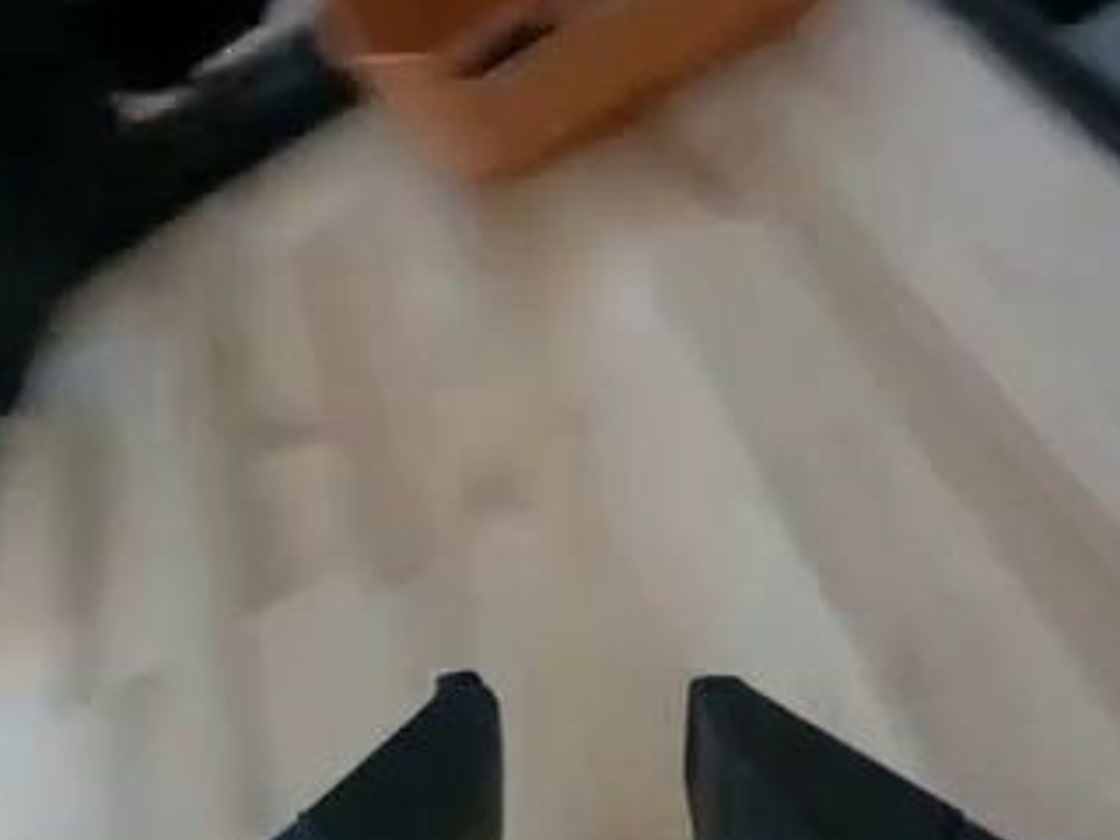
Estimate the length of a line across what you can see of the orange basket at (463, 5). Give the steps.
Real span ≈ 18.3 cm
Opposite edges: (320, 31), (771, 31)
Span in pixels = 771 − 320 = 451 px
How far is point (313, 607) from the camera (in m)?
0.412
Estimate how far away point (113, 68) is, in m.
0.206
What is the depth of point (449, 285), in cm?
47.8
